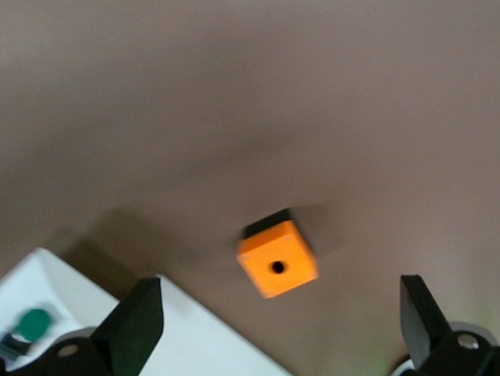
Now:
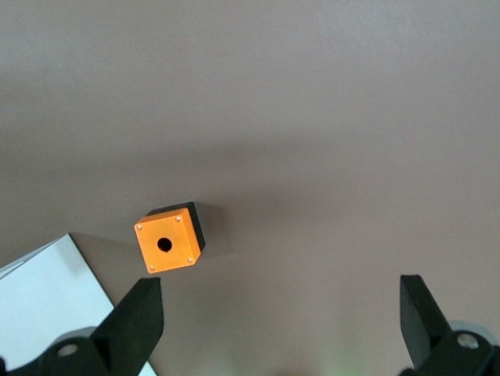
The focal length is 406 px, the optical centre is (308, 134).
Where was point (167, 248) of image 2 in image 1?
[282, 270]
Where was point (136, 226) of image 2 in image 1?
[241, 256]
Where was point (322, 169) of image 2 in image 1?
[429, 136]
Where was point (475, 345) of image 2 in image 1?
on the gripper
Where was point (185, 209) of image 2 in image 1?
[288, 223]
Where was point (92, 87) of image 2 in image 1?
[135, 113]
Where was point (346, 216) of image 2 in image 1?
[463, 179]
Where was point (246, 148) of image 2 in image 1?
[336, 135]
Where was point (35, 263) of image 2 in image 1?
hidden
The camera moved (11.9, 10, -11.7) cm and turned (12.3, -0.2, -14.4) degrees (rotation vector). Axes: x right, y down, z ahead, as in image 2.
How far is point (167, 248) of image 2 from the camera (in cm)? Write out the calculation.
Match in image 1: (282, 270)
Lens distortion: small
With the camera's turn undone = (282, 270) rotated by (-12.3, 0.2, 14.4) degrees = (233, 363)
Disparity in y = 363 - 248 = 115 px
Pixels from centre = 363 - 134 = 229 px
Depth = (focal length * move down - pixels from centre * move ahead) / disparity = (406 * 10 - 229 * (-11.7)) / 115 = (4060 - (-2679.3)) / 115 = 6739.3 / 115 = 58.6 cm
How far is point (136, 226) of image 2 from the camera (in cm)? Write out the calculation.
Match in image 1: (241, 256)
Lens distortion: small
With the camera's turn undone = (241, 256) rotated by (-12.3, 0.2, 14.4) degrees = (194, 335)
Disparity in y = 335 - 226 = 109 px
Pixels from centre = 335 - 134 = 201 px
Depth = (focal length * move down - pixels from centre * move ahead) / disparity = (406 * 10 - 201 * (-11.7)) / 109 = (4060 - (-2351.7)) / 109 = 6411.7 / 109 = 58.8 cm
